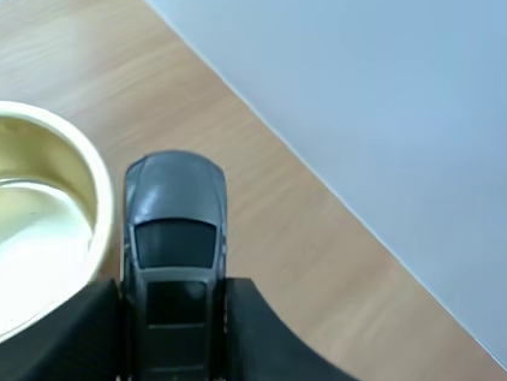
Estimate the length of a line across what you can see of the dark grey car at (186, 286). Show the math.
Real size ≈ 2.4 cm
Edges: (123, 285), (223, 287)
Size in the image = √((223 - 123)² + (287 - 285)²) = 100 px
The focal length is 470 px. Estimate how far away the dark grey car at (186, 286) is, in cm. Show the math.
Depth = focal length × real size / size in the image = 470 × 2.4 / 100 = 11.3 cm
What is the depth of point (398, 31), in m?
0.233
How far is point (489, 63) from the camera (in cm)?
20.3
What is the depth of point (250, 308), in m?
0.097
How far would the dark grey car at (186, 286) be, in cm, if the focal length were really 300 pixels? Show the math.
Depth = focal length × real size / size in the image = 300 × 2.4 / 100 = 7.2 cm
